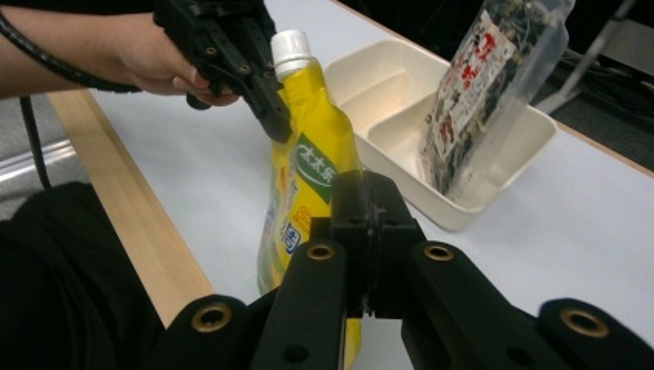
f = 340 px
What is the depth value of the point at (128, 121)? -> 443 mm
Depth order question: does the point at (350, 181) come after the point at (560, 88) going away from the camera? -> no
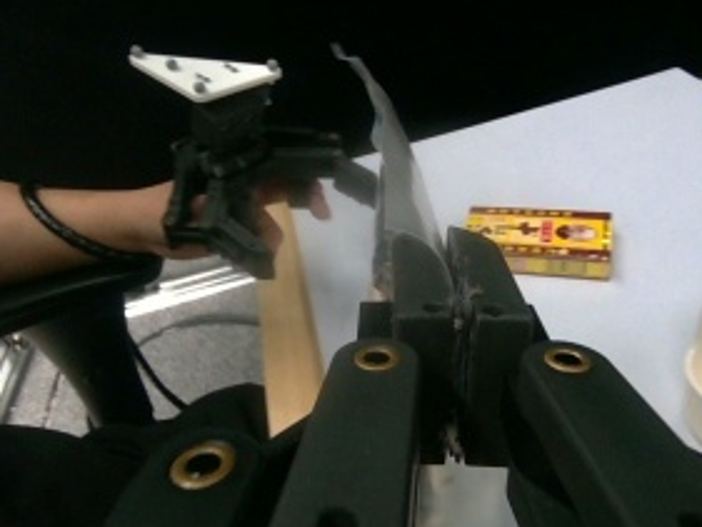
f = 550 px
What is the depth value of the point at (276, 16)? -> 1146 mm
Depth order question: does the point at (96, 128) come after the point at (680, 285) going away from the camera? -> yes
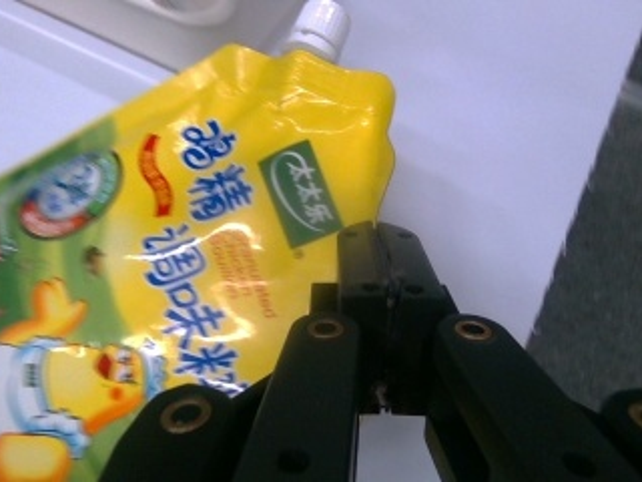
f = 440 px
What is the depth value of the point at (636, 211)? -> 1015 mm
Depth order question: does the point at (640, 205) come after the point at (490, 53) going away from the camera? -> yes
